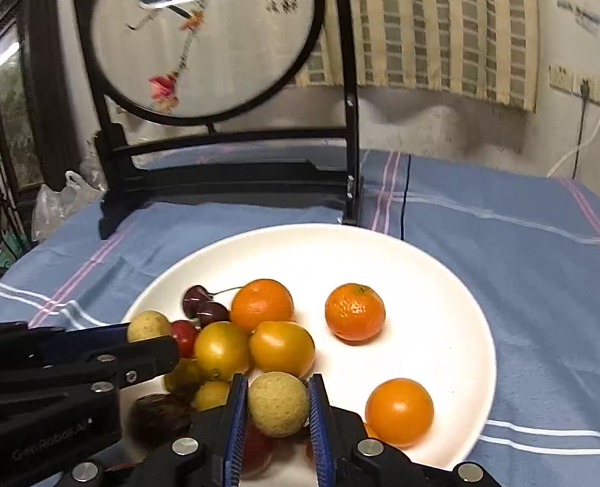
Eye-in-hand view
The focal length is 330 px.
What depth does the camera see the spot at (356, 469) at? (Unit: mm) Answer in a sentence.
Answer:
The spot at (356, 469) appears at a camera distance of 65 mm.
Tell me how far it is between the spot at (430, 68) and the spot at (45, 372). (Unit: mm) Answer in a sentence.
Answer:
Taking depth into account, the spot at (430, 68) and the spot at (45, 372) are 1021 mm apart.
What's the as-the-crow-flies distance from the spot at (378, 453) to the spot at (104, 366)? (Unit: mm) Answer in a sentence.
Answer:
The direct distance between the spot at (378, 453) and the spot at (104, 366) works out to 91 mm.
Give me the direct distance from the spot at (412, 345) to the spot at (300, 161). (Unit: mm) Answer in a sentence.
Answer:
Taking depth into account, the spot at (412, 345) and the spot at (300, 161) are 252 mm apart.
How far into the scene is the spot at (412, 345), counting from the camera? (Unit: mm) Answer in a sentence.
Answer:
The camera sees the spot at (412, 345) at a depth of 217 mm.
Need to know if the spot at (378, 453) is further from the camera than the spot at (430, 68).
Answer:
nope
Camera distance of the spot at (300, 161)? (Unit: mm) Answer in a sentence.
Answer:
Looking through the camera, the spot at (300, 161) is about 388 mm away.
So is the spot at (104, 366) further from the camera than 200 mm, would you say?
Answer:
nope
